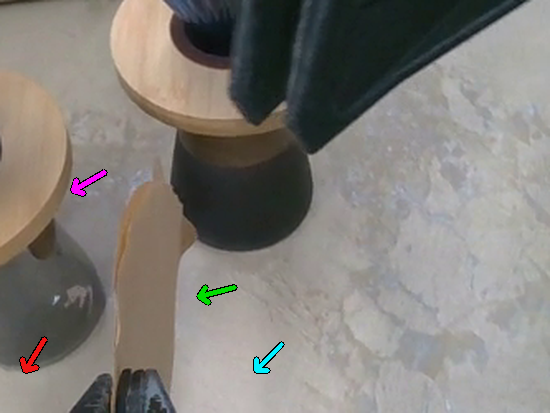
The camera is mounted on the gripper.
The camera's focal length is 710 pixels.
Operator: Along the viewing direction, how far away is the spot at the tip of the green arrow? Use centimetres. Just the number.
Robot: 42.5
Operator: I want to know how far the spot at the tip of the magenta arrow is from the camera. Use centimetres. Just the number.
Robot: 47.2
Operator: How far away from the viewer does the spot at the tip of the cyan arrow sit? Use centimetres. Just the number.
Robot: 39.8
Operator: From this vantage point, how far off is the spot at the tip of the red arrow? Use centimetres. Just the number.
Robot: 39.5
